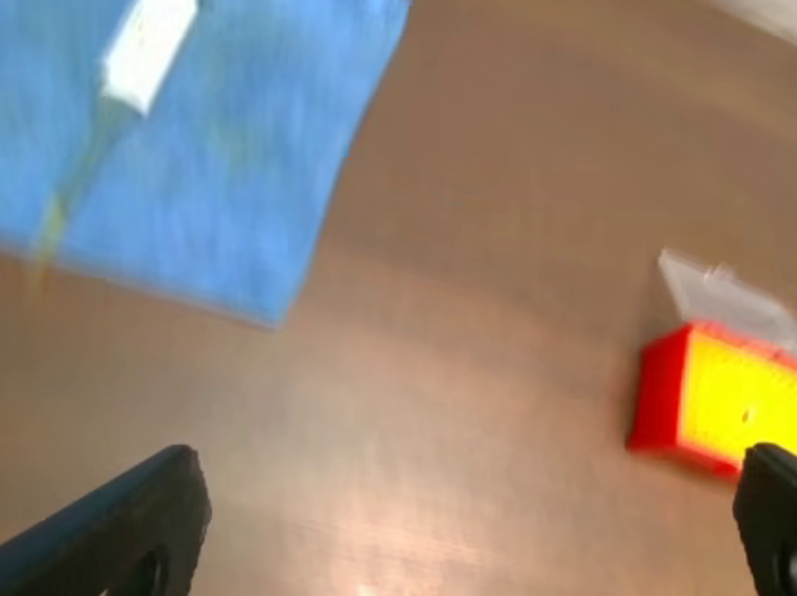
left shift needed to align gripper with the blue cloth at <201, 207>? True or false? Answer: True.
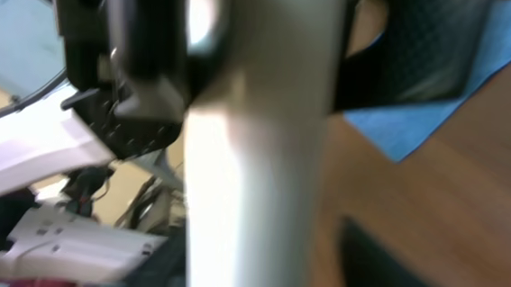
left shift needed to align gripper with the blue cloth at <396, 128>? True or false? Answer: False.
